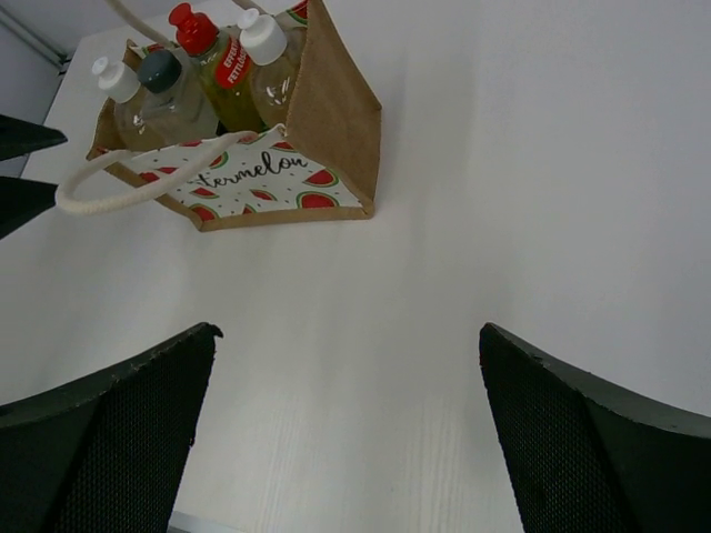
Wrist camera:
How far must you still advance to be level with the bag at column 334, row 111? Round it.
Approx. 27 centimeters
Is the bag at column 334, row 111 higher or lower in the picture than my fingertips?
Higher
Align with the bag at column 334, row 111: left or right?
Left
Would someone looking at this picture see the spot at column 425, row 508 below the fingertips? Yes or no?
Yes
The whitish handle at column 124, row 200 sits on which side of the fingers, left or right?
Left
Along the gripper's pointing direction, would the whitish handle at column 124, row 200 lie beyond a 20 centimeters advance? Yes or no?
No
